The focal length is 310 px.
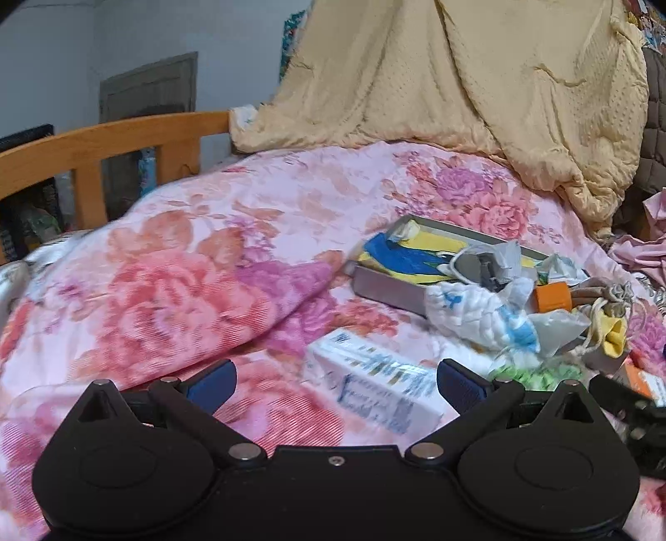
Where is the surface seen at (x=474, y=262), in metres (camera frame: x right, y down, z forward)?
(0.154, -0.028, 0.326)

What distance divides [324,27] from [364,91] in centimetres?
42.0

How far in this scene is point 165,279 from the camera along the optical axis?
0.232 meters

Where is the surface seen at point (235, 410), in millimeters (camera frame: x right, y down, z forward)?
(-63, 76, 177)

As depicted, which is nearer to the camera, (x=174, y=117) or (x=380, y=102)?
(x=174, y=117)

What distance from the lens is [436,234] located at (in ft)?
1.728

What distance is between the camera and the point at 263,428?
0.175m

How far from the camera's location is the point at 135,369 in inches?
6.52

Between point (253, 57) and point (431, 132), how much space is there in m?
0.965

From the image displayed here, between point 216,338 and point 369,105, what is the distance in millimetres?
762

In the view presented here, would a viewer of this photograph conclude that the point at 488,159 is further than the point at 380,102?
No

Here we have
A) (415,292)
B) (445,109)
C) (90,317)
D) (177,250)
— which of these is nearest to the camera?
(90,317)

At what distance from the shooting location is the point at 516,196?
60.2 centimetres

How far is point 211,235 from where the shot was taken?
0.947ft

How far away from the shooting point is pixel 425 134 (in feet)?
2.204

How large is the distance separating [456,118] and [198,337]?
0.786 meters

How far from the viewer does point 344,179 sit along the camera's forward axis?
589 millimetres

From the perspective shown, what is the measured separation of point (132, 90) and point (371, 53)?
1.480m

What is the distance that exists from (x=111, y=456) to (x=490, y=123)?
90.2 cm

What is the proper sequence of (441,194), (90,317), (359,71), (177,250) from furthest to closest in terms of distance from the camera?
1. (359,71)
2. (441,194)
3. (177,250)
4. (90,317)

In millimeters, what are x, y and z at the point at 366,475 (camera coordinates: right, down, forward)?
(6, 37, 54)

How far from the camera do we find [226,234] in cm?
29.7

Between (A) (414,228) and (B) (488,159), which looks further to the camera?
(B) (488,159)
